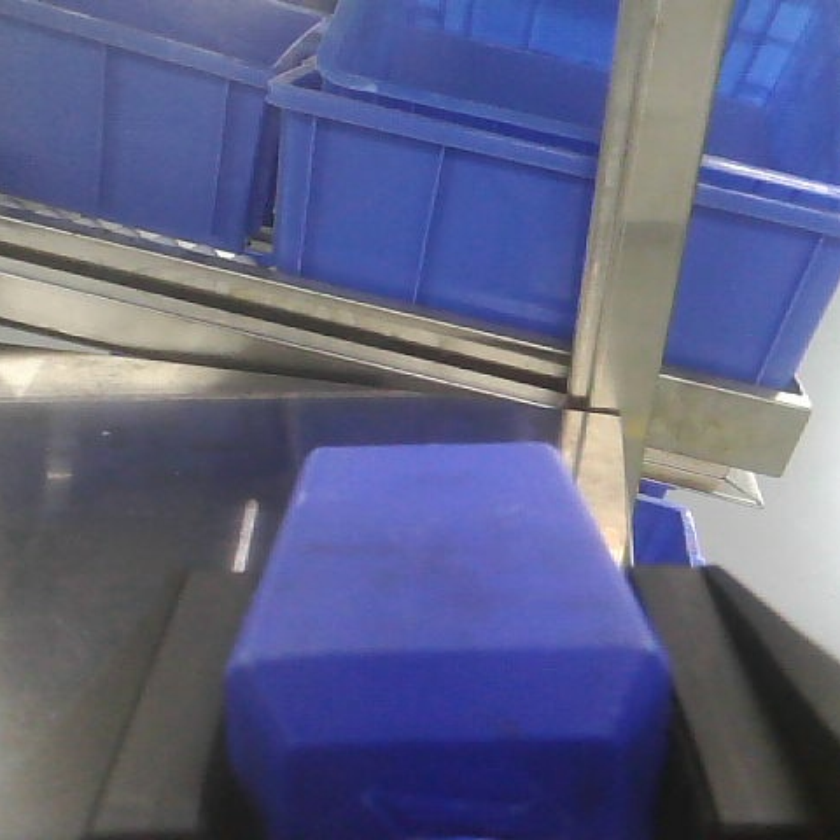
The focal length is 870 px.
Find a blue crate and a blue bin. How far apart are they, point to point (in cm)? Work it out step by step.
Blue crate: pixel (119, 112), depth: about 73.9 cm
Blue bin: pixel (447, 672), depth: about 7.9 cm
Offset across the image: about 37.7 cm
Depth offset = 73.9 - 7.9 = 66.0 cm
Straight-line distance = sqrt(offset across the image^2 + depth offset^2) = sqrt(37.7^2 + 66.0^2) = 76.0 cm
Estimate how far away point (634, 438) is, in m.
0.690
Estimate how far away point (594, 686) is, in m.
0.079
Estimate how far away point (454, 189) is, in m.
0.702
